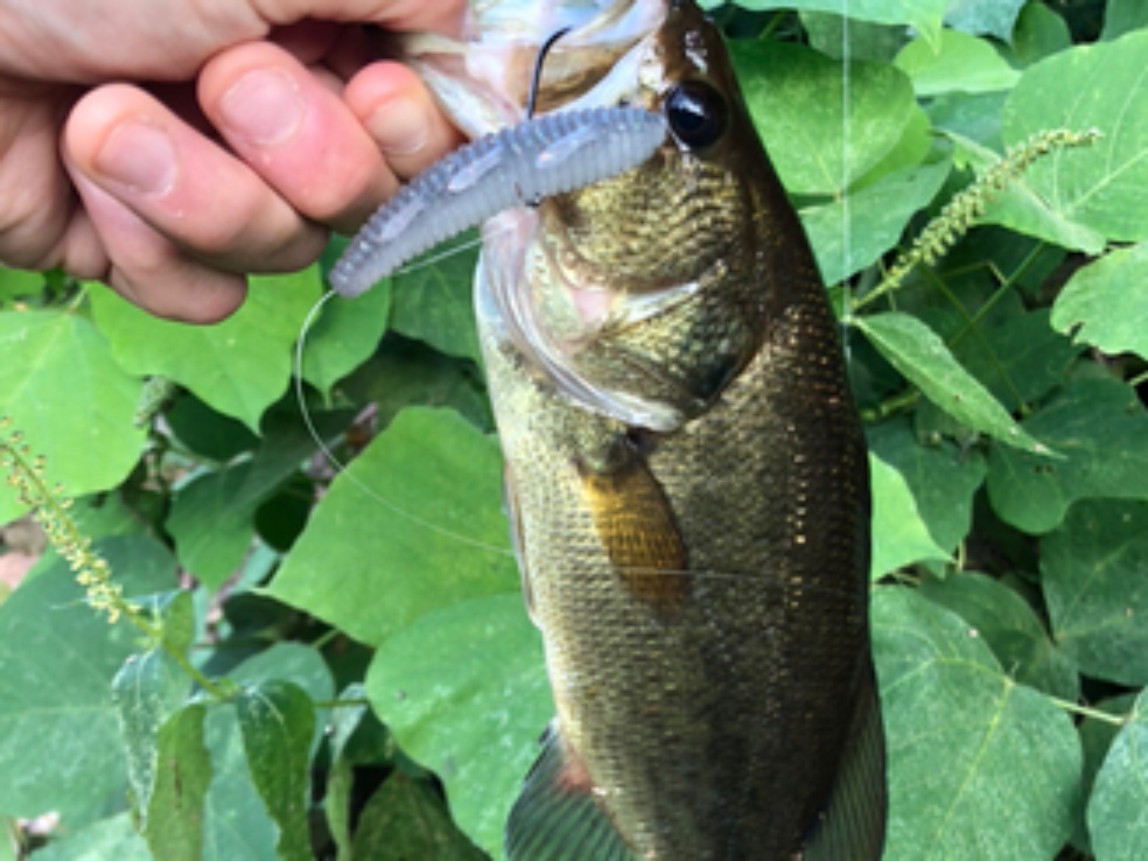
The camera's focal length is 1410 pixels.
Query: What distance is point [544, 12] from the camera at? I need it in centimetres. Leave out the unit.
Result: 28.8
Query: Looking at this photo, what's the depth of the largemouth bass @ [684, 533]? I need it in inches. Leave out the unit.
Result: 11.8
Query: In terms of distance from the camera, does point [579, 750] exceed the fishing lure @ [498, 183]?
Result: yes
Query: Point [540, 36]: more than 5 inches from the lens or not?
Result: yes
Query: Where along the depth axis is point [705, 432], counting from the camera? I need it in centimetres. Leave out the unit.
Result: 29.5
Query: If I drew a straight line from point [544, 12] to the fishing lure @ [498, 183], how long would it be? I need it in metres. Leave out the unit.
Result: 0.069
